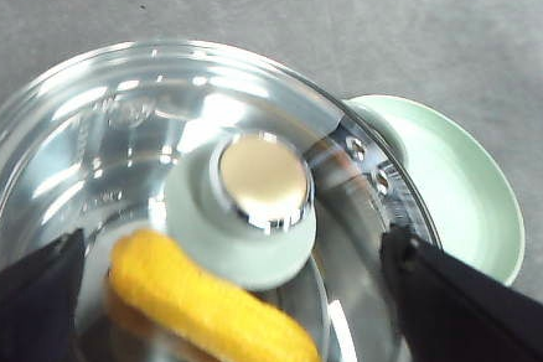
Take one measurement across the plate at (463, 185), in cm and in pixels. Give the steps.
True span ≈ 18.9 cm
Edge pixels: (397, 97), (516, 274)
Apparent span = √((516 − 397)² + (274 − 97)²) = 213 px
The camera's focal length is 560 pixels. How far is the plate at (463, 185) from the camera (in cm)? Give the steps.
Distance from the camera = focal length × true span / apparent span = 560 × 18.9 / 213 = 49.7 cm
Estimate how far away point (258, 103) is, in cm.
35.0
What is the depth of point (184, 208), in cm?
23.8
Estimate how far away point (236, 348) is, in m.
0.284
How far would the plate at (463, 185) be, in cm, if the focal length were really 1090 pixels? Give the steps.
Distance from the camera = focal length × true span / apparent span = 1090 × 18.9 / 213 = 96.7 cm
